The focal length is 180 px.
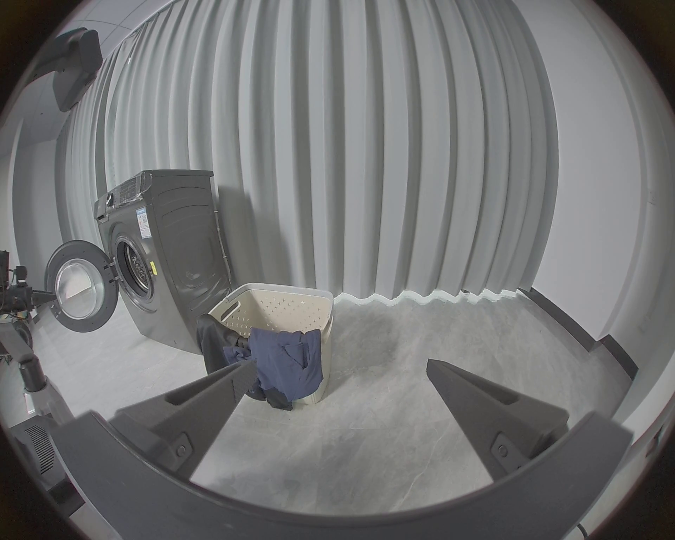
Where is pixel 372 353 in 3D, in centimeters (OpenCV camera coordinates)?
(16.0, 38.7, 79.3)

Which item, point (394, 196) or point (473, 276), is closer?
point (394, 196)

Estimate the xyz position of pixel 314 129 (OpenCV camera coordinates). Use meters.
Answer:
(-0.121, -0.742, 0.816)

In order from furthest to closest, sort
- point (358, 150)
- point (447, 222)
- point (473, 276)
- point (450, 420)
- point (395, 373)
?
1. point (473, 276)
2. point (447, 222)
3. point (358, 150)
4. point (395, 373)
5. point (450, 420)

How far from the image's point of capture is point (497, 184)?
82.7 cm

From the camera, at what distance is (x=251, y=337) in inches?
16.68

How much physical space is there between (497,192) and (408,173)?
611mm

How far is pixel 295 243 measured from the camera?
1.050 metres

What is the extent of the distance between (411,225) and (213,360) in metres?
1.112

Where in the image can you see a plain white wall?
(597, 210)

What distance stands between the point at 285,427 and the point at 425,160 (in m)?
1.378

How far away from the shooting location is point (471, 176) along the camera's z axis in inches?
32.97

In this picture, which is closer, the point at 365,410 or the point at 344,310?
the point at 365,410

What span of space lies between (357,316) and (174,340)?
100.1cm

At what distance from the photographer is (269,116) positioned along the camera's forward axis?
799 mm

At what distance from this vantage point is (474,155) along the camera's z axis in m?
0.782

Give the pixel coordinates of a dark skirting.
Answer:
(563, 320)

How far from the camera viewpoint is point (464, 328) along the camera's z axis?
2.916 feet

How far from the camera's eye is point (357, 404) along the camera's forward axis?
568 mm
